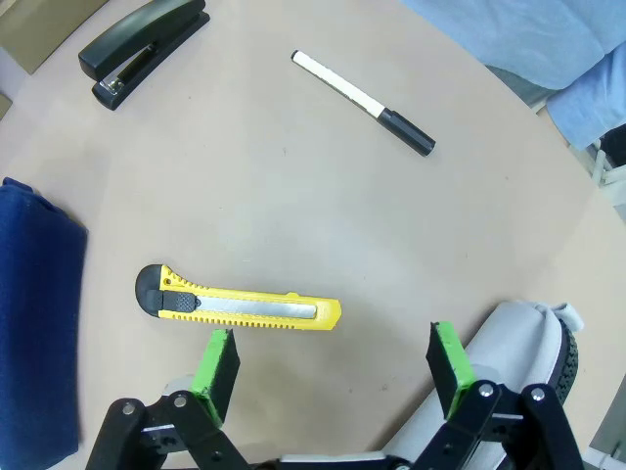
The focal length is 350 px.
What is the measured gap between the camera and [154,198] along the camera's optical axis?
242 millimetres

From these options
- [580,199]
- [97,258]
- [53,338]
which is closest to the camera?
[53,338]

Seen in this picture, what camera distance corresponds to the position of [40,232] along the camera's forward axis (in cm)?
17.7

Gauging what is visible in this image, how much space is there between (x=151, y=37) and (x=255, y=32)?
0.302ft

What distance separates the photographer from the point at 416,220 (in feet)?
0.87

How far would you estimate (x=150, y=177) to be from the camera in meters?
0.24

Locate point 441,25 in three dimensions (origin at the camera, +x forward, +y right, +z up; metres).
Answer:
(0.300, 0.133, 0.223)

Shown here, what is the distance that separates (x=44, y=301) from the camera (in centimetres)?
18.3

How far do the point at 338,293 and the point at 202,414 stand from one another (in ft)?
0.56

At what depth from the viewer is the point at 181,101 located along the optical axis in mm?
253

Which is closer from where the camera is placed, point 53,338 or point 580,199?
point 53,338

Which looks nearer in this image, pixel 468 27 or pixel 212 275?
pixel 212 275

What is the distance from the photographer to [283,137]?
0.26 m

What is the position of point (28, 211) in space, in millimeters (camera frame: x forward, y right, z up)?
(166, -176, 18)

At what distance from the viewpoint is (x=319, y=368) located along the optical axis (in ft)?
0.80

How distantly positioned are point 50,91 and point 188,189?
7.14 inches

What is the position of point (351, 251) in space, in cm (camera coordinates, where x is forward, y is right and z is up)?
(25.6, 2.8, -0.8)

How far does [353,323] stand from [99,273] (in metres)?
0.20

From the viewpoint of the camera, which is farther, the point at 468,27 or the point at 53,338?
the point at 468,27

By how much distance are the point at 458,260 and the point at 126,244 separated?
0.26 meters

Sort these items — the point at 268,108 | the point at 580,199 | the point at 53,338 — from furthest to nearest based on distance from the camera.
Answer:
the point at 580,199, the point at 268,108, the point at 53,338

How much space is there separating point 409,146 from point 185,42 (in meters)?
0.21

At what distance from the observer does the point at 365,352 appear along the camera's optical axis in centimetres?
24.9
